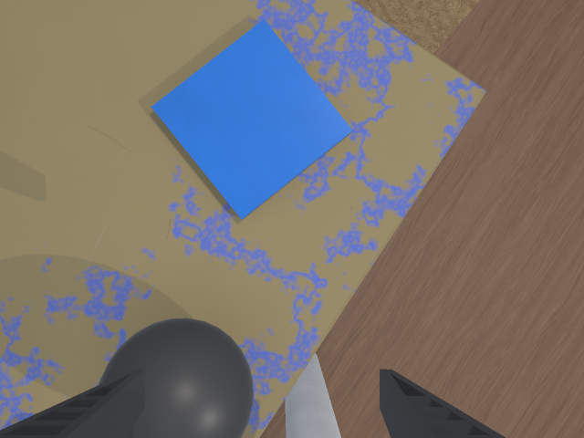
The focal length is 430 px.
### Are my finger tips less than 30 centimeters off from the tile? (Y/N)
Y.

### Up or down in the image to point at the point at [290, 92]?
Up.

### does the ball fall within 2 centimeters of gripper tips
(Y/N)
N.

